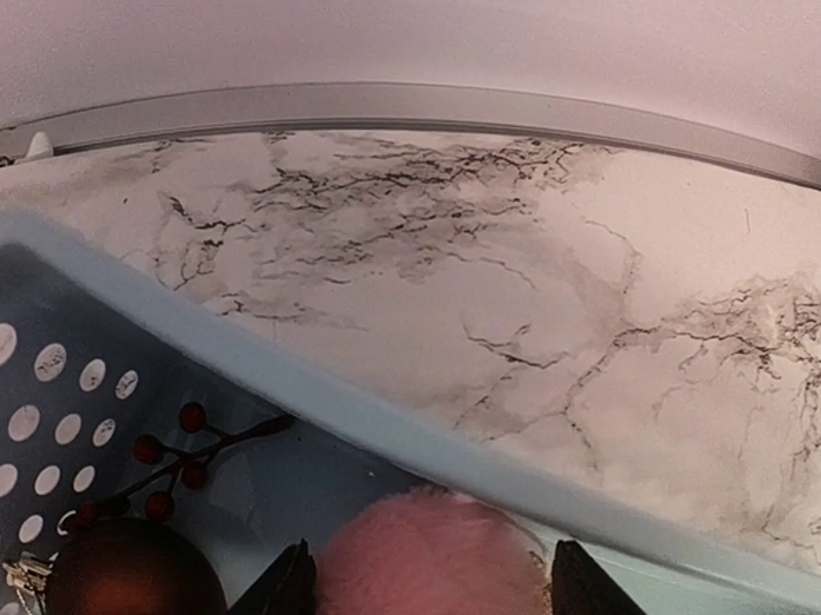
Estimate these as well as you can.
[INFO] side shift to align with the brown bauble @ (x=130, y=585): Left by 6.9 cm
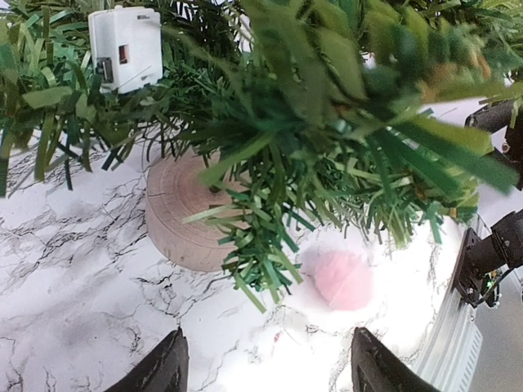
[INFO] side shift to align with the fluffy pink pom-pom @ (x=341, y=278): Right by 7.8 cm
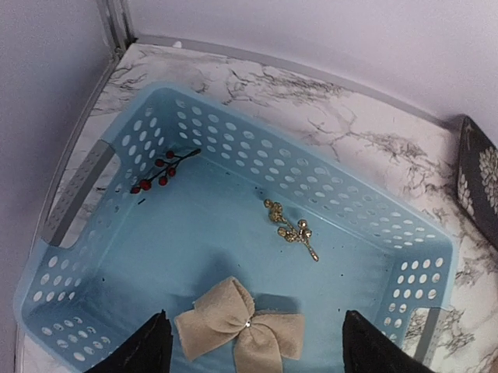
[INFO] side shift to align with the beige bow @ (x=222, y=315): Left by 2.6 cm
